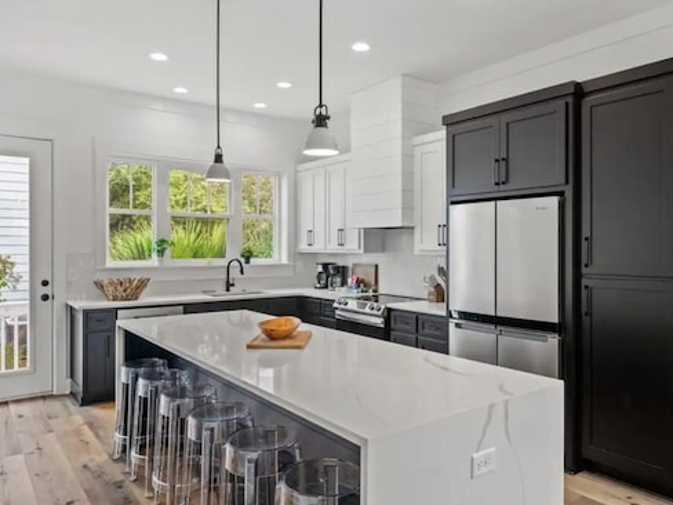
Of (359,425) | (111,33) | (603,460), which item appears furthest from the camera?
(111,33)

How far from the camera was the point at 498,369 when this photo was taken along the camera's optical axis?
2148mm

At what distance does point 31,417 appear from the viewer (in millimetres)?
4335

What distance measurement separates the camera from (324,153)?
9.26ft

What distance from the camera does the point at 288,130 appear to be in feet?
20.9

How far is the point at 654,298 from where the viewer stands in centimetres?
287

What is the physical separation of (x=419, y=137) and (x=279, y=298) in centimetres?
225

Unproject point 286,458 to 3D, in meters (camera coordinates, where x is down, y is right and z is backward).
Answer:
(0.88, -0.21, -2.29)

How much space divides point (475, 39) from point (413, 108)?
0.98 meters

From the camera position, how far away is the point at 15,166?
479cm

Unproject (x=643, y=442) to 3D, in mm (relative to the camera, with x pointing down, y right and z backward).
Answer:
(1050, 1700, -2913)

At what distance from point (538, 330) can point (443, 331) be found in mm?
897

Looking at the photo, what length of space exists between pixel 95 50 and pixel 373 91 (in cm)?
237

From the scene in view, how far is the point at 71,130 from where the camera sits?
5.03 meters

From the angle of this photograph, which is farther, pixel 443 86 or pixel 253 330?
pixel 443 86

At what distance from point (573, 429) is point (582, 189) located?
1.46m

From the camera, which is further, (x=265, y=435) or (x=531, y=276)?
(x=531, y=276)

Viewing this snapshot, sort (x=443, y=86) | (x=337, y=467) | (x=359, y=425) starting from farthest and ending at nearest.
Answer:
1. (x=443, y=86)
2. (x=337, y=467)
3. (x=359, y=425)

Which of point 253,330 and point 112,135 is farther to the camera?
point 112,135

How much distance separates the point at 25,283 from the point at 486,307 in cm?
396

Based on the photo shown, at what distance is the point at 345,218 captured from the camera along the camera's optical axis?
5.65m

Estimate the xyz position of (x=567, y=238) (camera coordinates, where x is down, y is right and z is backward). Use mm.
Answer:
(-88, 1402, -3199)

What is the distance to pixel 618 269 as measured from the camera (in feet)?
9.90
